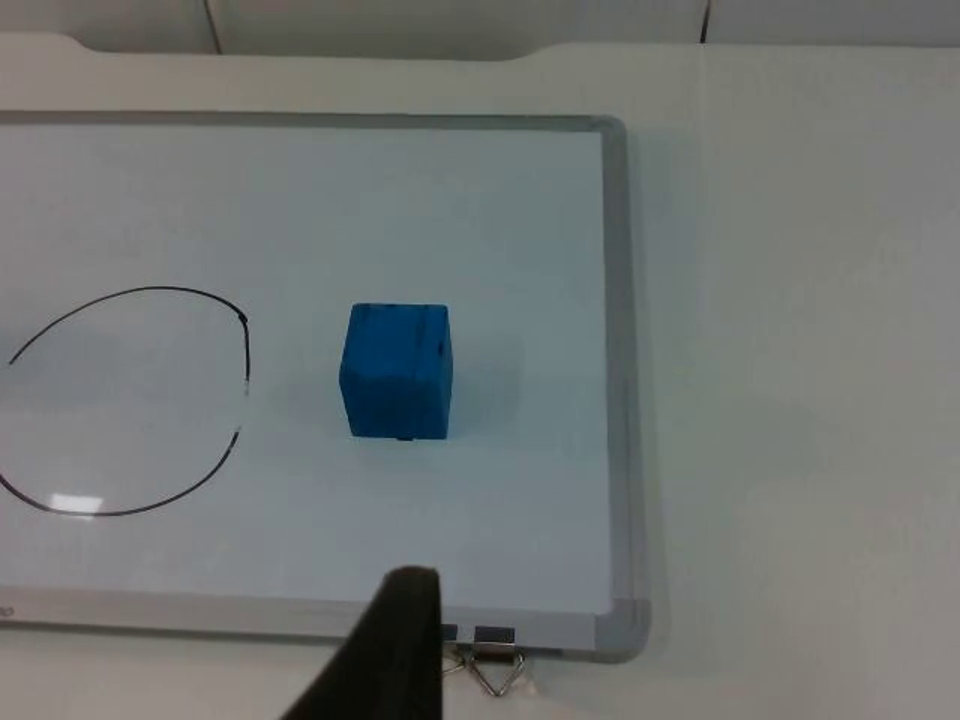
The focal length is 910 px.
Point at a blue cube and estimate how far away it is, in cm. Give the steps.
Position in the image: (398, 353)
Edges: (394, 437), (397, 305)
Span in the image = sqrt((397 - 394)^2 + (437 - 305)^2) = 132 px
Physical span ≈ 6.7 cm
Distance from the camera = focal length * physical span / span in the image = 910 * 6.7 / 132 = 46.2 cm
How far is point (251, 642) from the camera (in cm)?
40.8
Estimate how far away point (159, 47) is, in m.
0.78
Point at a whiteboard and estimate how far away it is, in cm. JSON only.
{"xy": [182, 458], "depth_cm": 46.9}
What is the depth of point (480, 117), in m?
0.64
